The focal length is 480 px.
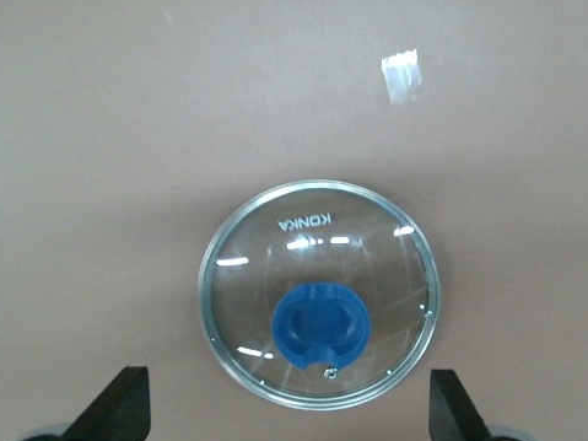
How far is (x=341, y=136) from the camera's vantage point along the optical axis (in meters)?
0.318

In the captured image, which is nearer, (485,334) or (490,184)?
(490,184)

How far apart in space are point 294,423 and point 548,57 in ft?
1.039

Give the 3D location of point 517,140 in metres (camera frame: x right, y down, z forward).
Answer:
(0.152, -0.054, 0.311)

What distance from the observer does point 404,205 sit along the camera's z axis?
0.325 meters

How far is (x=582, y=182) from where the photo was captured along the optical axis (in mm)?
315

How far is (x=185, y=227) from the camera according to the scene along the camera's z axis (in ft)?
1.109

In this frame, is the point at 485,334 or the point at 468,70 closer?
the point at 468,70

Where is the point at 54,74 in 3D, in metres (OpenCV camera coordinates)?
(-0.160, -0.098, 0.321)

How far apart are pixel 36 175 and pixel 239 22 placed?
0.175 meters

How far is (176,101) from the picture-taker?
0.321 metres

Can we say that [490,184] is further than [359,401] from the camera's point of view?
No

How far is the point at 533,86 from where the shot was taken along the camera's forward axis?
11.97 inches

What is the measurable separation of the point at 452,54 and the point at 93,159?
252 millimetres

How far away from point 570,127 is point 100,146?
0.320m

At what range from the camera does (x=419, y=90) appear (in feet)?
1.013

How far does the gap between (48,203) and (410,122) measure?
0.840 feet

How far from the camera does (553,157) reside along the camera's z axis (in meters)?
0.313

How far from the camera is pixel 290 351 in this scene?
30.1 centimetres

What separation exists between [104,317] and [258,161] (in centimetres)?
16.0

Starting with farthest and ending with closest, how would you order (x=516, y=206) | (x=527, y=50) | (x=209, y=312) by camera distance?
1. (x=209, y=312)
2. (x=516, y=206)
3. (x=527, y=50)

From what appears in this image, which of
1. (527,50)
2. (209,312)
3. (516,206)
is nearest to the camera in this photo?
(527,50)

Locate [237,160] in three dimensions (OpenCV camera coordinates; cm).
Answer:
(-3.8, -4.1, 32.6)
